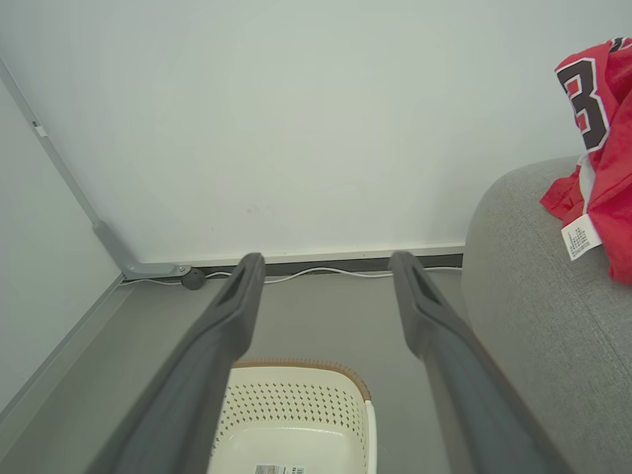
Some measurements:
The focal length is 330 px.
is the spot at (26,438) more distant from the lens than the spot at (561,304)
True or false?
true
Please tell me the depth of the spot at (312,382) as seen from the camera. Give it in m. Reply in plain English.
The spot at (312,382) lies at roughly 0.446 m from the camera.
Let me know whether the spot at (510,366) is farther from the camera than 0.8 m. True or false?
false
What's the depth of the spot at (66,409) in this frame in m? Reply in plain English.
The camera sees the spot at (66,409) at a depth of 0.594 m.
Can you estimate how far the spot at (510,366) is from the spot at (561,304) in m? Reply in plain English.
The Euclidean distance from the spot at (561,304) to the spot at (510,366) measures 0.094 m.
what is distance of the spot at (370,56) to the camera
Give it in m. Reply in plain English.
The z-distance from the camera to the spot at (370,56) is 0.505 m.
